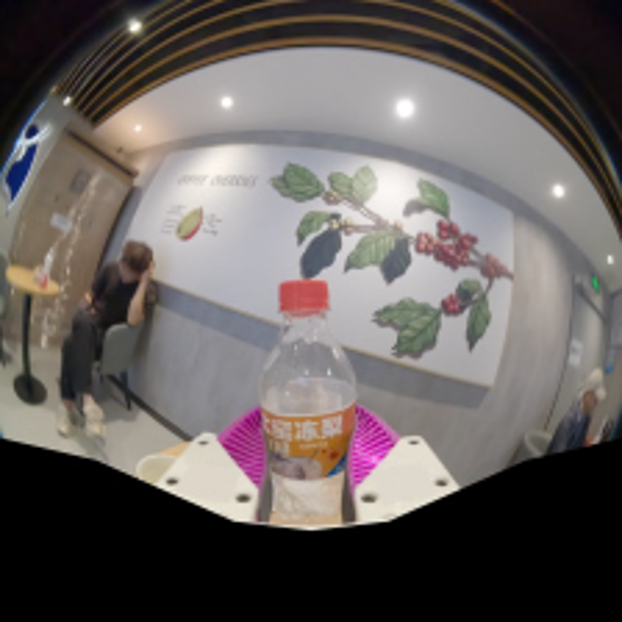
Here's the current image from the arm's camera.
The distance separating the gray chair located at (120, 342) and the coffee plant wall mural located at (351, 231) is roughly 158.1 cm.
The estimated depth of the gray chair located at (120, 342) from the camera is 117.3 cm.
